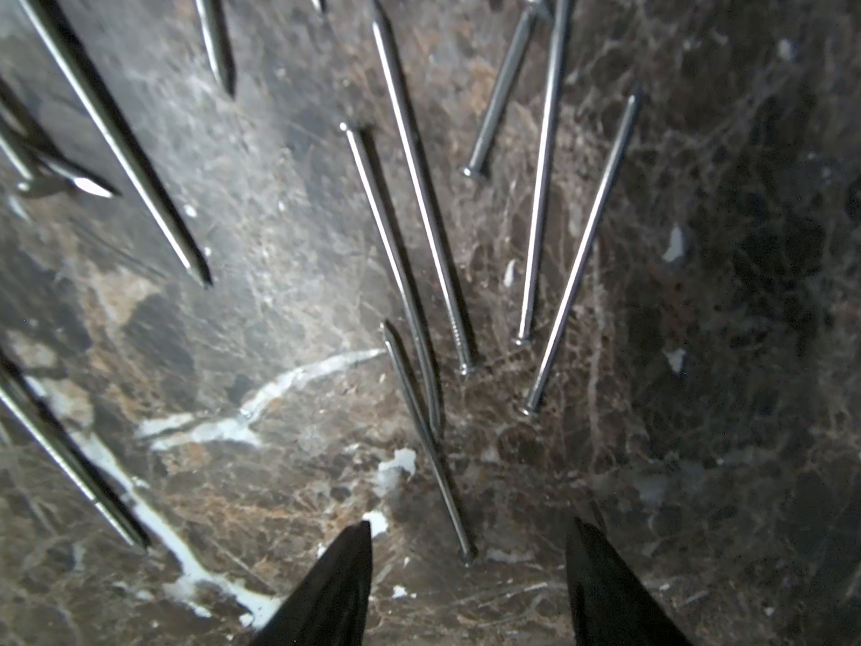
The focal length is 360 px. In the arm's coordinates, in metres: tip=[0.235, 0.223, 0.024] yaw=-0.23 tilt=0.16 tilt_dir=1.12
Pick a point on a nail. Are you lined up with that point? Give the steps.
Nail: at (629, 115)
Where the gripper would land: (465, 495)
Error right in the image ≈ 0.033 m
Error up in the image ≈ 0.094 m
Image right, in the arm's axes = (cos(yaw), sin(yaw)) = (cos(-0.23), sin(-0.23)) = (0.974, -0.228)
Image up, in the arm's axes = (-sin(yaw), cos(yaw)) = (0.228, 0.974)
Move = error right · image right + error up · image up = 0.033 · (0.974, -0.228) + 0.094 · (0.228, 0.974) = (0.054, 0.084) m
Goal = tip + move = (0.235, 0.223) + (0.054, 0.084) = (0.289, 0.307) m
Length of the move = √(0.054² + 0.084²) = 0.100 m
Lined up (within 0.02 m)? 0.100 ≥ 0.02, so no
